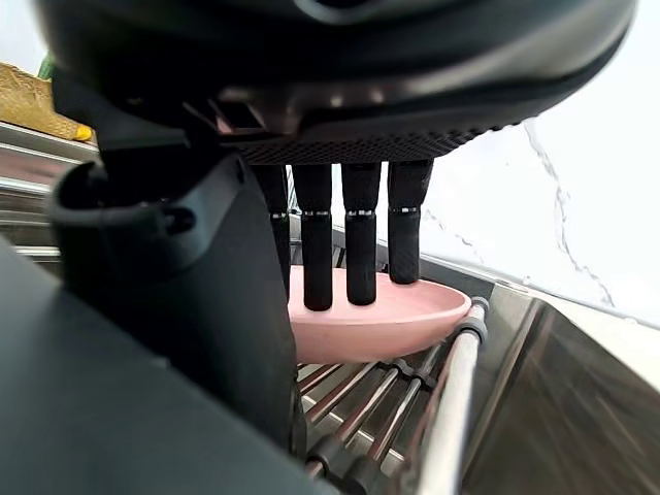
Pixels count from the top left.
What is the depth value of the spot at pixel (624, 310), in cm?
approx. 36.5 cm
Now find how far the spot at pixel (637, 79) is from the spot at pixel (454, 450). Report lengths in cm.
approx. 51.3 cm
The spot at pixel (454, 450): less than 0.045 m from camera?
no
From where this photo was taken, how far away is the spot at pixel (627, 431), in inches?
approx. 6.6 in
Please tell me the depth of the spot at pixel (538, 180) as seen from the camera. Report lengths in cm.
approx. 40.8 cm
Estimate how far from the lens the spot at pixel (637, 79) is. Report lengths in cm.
approx. 36.6 cm
